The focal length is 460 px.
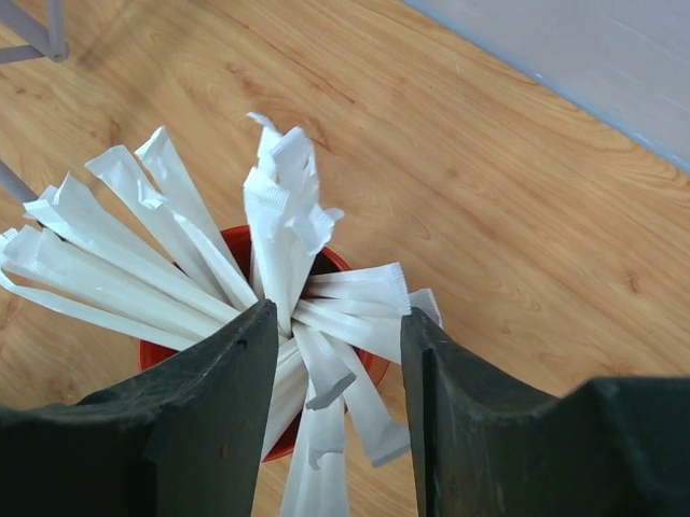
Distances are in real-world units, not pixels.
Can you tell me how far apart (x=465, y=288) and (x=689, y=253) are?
0.158 m

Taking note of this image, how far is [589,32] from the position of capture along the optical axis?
28.5 centimetres

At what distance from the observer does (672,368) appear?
308 mm

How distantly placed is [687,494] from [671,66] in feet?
1.042

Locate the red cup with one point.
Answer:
(161, 355)

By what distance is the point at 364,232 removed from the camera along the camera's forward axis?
0.361 metres

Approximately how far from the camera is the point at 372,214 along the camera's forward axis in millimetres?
362

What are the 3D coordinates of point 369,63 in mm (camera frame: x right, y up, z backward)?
(21, 164, -384)

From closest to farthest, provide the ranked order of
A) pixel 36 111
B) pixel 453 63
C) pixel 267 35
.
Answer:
1. pixel 453 63
2. pixel 267 35
3. pixel 36 111

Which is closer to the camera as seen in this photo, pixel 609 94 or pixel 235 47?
pixel 609 94

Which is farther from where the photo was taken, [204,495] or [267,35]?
[267,35]

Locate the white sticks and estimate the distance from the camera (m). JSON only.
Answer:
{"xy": [281, 215], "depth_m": 0.144}

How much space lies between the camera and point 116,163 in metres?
0.163

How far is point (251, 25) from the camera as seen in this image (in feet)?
1.346

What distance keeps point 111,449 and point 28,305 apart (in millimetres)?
430

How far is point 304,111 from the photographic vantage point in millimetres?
387

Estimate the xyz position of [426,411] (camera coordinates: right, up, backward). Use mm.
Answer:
(16, -30, -90)

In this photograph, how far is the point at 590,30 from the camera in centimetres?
28.4

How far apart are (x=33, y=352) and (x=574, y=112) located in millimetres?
481
